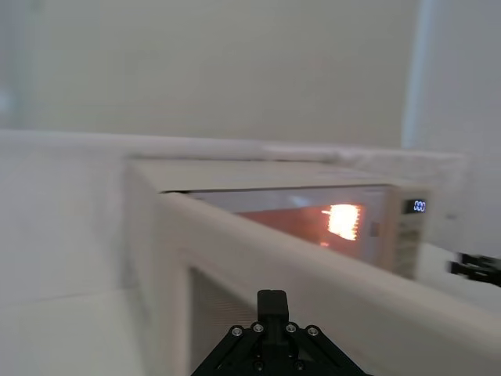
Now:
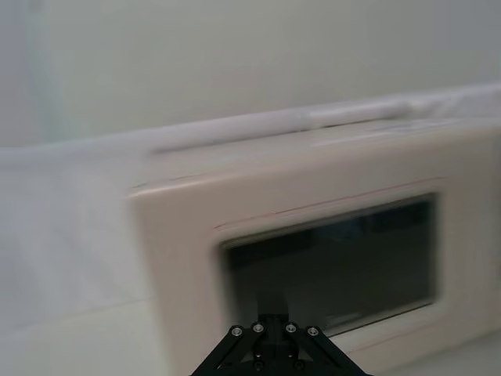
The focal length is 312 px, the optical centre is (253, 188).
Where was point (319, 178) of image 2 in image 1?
[293, 206]
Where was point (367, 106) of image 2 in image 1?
[309, 150]
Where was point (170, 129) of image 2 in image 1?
[149, 139]
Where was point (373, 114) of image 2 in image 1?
[312, 157]
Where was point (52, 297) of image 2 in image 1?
out of view
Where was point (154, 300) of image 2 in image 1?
[166, 282]
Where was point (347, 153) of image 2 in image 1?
[312, 191]
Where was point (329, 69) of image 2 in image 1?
[281, 112]
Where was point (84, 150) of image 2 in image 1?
[65, 143]
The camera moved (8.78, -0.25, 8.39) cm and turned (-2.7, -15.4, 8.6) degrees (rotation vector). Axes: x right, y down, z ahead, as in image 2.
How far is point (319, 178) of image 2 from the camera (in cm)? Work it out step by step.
In image 1: (293, 206)
Lens distortion: small
Corrected for the turn = (293, 206) rotated by (2.7, 15.4, -8.6) degrees = (384, 179)
Parallax in x = 384 - 319 = 65 px
Pixels from centre = 384 - 253 = 131 px
Depth = (focal length * move right - pixels from centre * move ahead) / parallax = (312 * 8.78 - 131 * 8.39) / 65 = (2739.36 - 1099.09) / 65 = 1640.27 / 65 = 25.2 cm
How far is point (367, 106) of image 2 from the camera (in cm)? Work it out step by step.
In image 1: (309, 150)
Lens distortion: small
Corrected for the turn = (309, 150) rotated by (2.7, 15.4, -8.6) degrees = (394, 115)
Parallax in x = 394 - 367 = 27 px
Pixels from centre = 394 - 253 = 141 px
Depth = (focal length * move right - pixels from centre * move ahead) / parallax = (312 * 8.78 - 141 * 8.39) / 27 = (2739.36 - 1182.99) / 27 = 1556.37 / 27 = 57.6 cm
